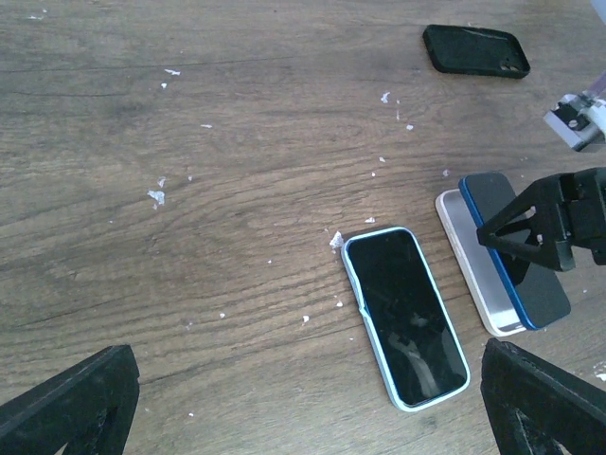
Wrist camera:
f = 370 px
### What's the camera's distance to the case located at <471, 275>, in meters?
0.358 m

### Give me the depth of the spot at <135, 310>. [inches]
11.0 in

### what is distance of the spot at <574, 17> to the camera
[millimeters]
613 mm

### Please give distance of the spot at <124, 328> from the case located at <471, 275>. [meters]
0.308 m

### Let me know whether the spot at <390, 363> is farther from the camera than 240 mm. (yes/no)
yes

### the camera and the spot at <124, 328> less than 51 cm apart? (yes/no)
yes

